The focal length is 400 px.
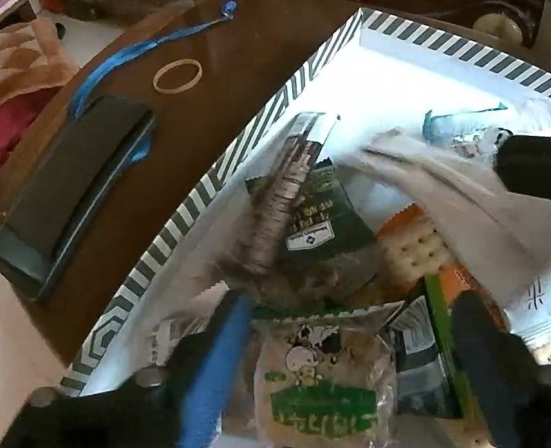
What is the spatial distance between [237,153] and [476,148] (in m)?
0.133

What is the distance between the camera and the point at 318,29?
1.040 feet

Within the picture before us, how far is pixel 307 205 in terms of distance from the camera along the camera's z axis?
0.618ft

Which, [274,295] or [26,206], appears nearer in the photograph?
[274,295]

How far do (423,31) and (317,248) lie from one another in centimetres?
19.5

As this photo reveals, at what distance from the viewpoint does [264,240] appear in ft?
0.583

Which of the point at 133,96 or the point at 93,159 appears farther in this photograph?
the point at 133,96

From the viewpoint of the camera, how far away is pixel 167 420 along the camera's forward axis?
0.230 ft

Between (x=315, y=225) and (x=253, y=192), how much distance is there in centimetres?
6.4

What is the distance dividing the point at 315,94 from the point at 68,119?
8.25 inches

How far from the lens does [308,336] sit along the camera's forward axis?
0.131m

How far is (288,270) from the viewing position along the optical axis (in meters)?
0.168

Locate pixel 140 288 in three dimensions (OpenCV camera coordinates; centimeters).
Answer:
(-6.9, 3.3, 19.1)

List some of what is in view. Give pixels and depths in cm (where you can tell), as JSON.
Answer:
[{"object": "green-and-white packet", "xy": [322, 394], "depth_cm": 12.0}, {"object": "rubber band", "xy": [177, 76]}, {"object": "blue lanyard", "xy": [140, 49], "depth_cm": 33.0}, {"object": "dark wooden table", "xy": [252, 50], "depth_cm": 31.2}, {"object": "dark brown bar packet", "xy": [284, 205], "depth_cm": 18.8}, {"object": "black case", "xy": [74, 185], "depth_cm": 25.3}]

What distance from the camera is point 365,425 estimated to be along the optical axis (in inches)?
4.40

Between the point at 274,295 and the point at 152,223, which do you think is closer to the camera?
the point at 274,295

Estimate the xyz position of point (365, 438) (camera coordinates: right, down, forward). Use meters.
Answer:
(0.025, 0.069, 0.110)

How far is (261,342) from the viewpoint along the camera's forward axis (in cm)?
14.1
